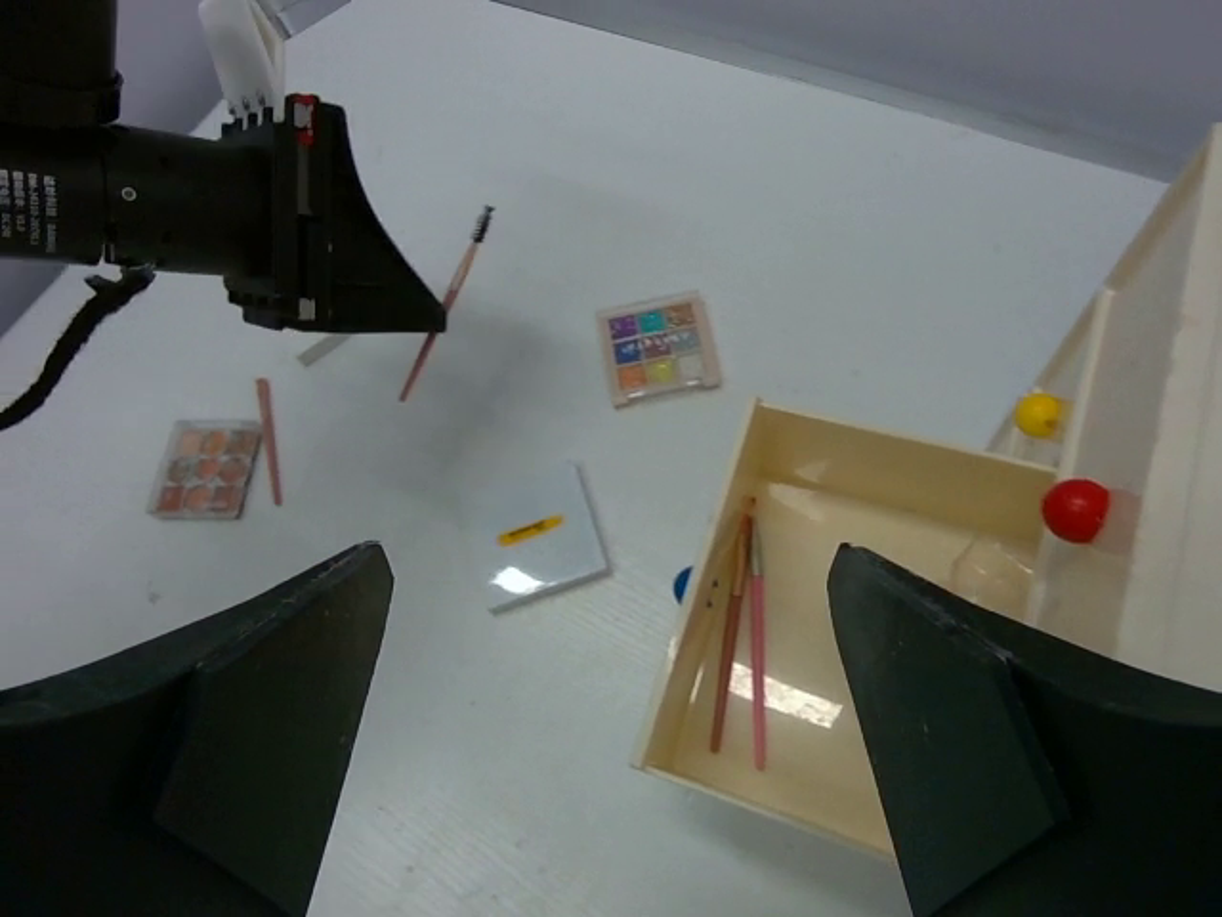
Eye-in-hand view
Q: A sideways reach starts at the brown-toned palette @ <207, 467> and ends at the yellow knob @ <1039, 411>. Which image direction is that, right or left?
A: Right.
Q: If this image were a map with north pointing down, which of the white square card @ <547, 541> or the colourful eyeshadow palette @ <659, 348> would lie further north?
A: The white square card.
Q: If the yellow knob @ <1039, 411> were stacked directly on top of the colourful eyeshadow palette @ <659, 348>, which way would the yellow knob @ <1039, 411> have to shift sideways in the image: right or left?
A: Left.
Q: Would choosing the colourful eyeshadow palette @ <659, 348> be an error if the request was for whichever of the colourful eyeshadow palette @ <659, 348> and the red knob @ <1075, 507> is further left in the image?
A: No.
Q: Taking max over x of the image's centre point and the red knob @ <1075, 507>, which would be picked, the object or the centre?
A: The object.
